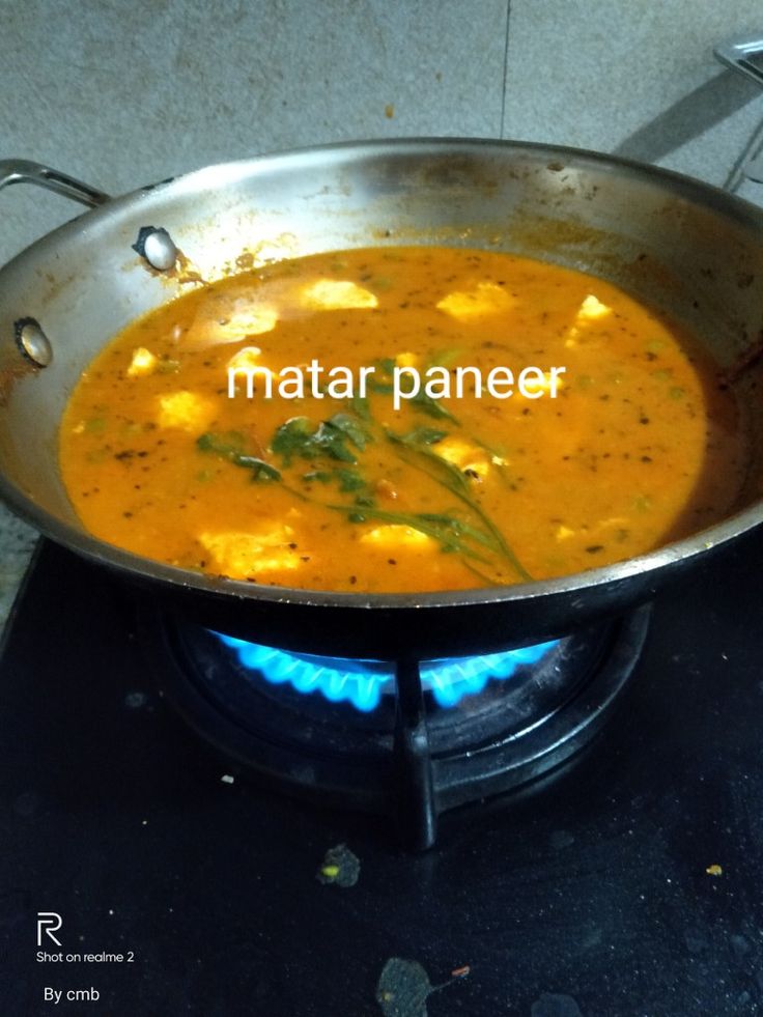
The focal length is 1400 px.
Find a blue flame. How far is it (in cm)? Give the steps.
Pixel: (379, 673)
Edges: (239, 660), (547, 651)
Span in the image = sqrt((547 - 239)^2 + (660 - 651)^2) = 308 px
Physical span ≈ 10.9 cm
Distance = focal length * physical span / span in the image = 1400 * 10.9 / 308 = 49.5 cm
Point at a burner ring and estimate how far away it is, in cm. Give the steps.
Pixel: (371, 741)
Edges: (168, 700), (603, 721)
Span in the image = sqrt((603 - 168)^2 + (721 - 700)^2) = 436 px
Physical span ≈ 15.3 cm
Distance = focal length * physical span / span in the image = 1400 * 15.3 / 436 = 49.1 cm
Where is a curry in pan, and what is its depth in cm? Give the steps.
Pixel: (402, 428)
Edges: (60, 433), (734, 418)
Span in the image = sqrt((734 - 60)^2 + (433 - 418)^2) = 674 px
Physical span ≈ 25.5 cm
Distance = focal length * physical span / span in the image = 1400 * 25.5 / 674 = 53.0 cm
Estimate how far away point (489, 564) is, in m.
0.470
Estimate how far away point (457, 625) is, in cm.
38.1
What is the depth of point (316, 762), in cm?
48.2
